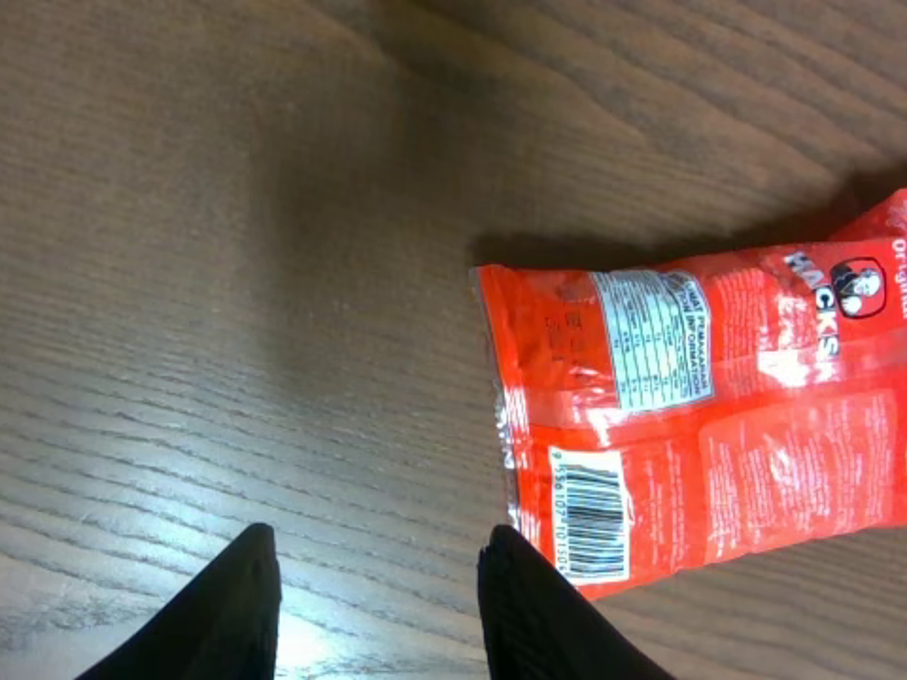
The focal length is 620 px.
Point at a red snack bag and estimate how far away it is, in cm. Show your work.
Pixel: (724, 378)
Edges: (725, 253), (779, 546)
Apparent size = √((779 - 725)² + (546 - 253)²) = 298 px
True size ≈ 9.3 cm
Distance from the camera = focal length × true size / apparent size = 620 × 9.3 / 298 = 19.3 cm
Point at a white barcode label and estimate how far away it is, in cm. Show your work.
Pixel: (590, 501)
Edges: (552, 517), (629, 514)
Apparent size = √((629 - 552)² + (517 - 514)²) = 77 px
True size ≈ 2.2 cm
Distance from the camera = focal length × true size / apparent size = 620 × 2.2 / 77 = 17.7 cm
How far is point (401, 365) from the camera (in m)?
0.197
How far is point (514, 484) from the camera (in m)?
0.195
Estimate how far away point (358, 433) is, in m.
0.196
